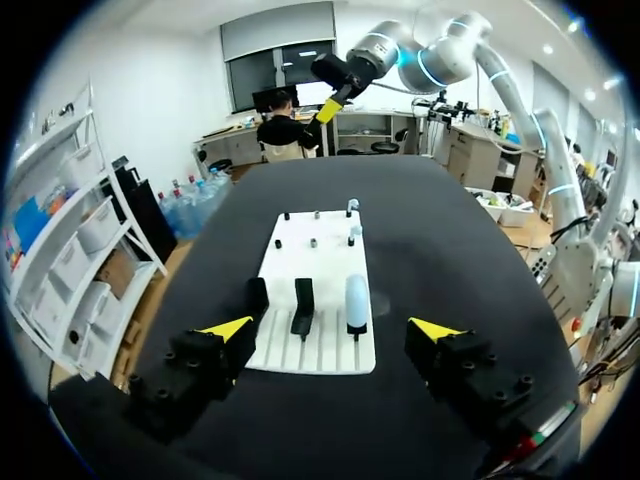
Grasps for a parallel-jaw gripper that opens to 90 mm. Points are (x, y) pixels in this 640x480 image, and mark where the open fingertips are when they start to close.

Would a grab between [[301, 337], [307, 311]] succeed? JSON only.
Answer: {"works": false, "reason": "too_narrow"}

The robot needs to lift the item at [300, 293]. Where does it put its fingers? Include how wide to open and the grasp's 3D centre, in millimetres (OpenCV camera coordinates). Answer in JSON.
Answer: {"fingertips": [[288, 313], [323, 314]], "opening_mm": 42, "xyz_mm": [-28, 83, 238]}

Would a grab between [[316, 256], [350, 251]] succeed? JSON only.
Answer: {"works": false, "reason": "misses"}

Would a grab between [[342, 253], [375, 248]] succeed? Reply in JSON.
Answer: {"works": false, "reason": "misses"}

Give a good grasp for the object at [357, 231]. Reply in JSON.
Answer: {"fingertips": [[339, 243], [370, 238]]}

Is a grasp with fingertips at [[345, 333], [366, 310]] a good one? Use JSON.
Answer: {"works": false, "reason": "finger_hits_object"}

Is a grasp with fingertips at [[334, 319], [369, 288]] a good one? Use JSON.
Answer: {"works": true}

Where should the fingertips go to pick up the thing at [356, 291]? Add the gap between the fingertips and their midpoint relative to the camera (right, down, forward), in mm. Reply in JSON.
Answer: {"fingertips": [[336, 311], [375, 308]], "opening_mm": 43, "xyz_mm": [29, 72, 220]}

